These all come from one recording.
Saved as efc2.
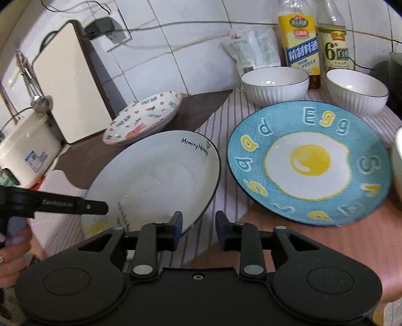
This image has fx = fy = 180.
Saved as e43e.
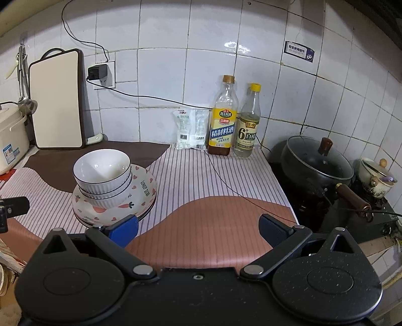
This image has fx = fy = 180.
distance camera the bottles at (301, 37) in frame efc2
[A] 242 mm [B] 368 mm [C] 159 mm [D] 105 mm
A
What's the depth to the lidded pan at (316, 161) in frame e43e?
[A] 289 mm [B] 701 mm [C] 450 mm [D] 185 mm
C
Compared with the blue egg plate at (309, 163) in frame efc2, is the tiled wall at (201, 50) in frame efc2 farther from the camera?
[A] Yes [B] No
A
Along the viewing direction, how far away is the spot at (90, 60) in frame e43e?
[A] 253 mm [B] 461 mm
B
